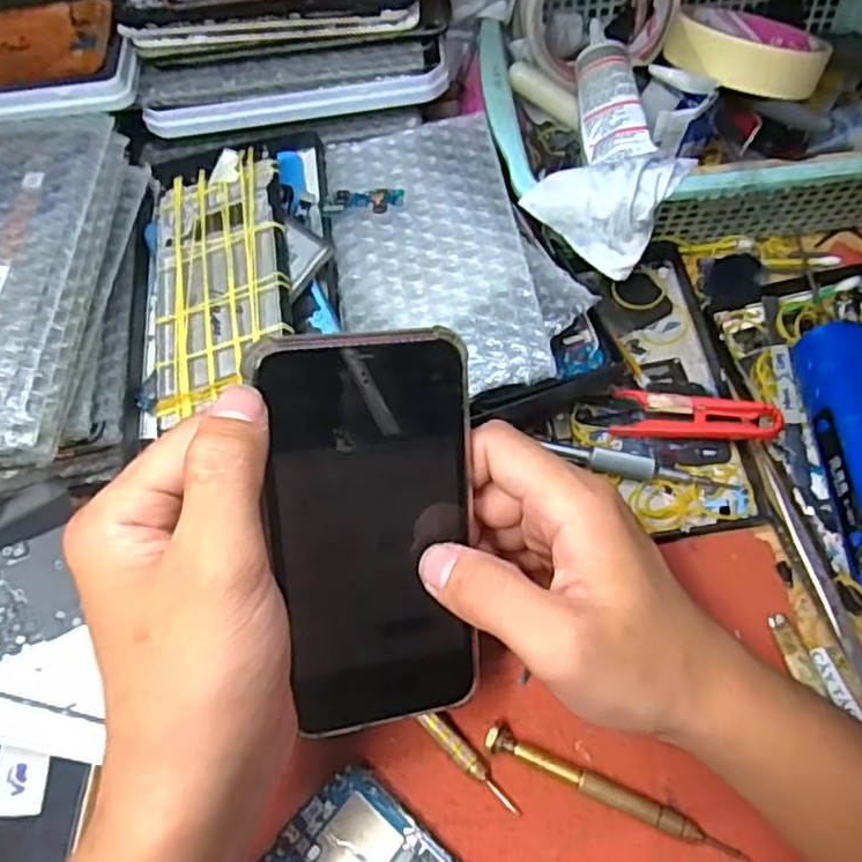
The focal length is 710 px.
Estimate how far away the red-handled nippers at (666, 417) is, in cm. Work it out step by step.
Endpoints: (576, 408), (783, 426)
Physical size ~ 10.6 cm
Size in pixels = sqrt((783 - 576)**2 + (426 - 408)**2) = 208 px
Distance = focal length * physical size / size in pixels = 710 * 10.6 / 208 = 36.2 cm
